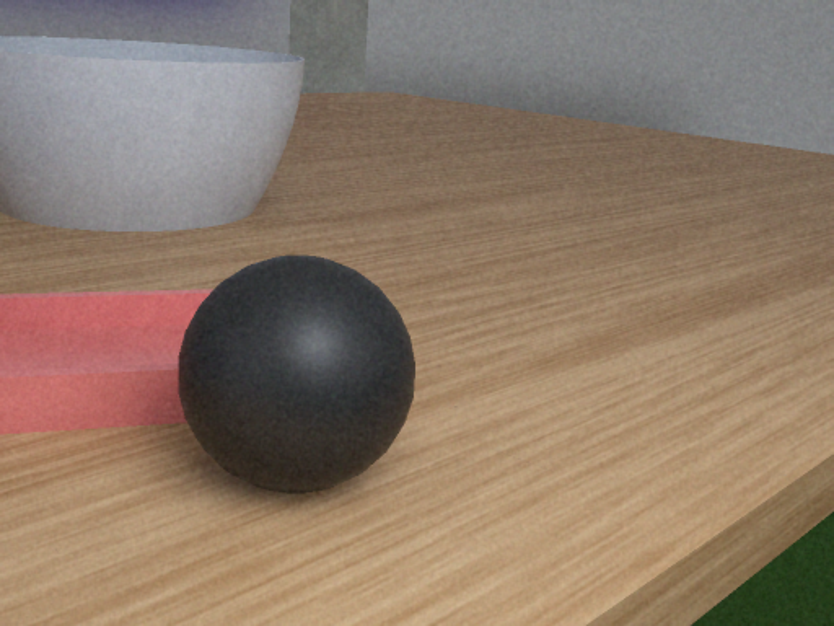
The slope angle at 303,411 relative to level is 89°.
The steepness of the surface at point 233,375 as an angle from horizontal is 77°.
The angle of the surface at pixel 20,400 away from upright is 0°.
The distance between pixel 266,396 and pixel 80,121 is 34 cm.
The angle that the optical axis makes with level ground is 17°.
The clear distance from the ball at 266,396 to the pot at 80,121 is 28 cm.
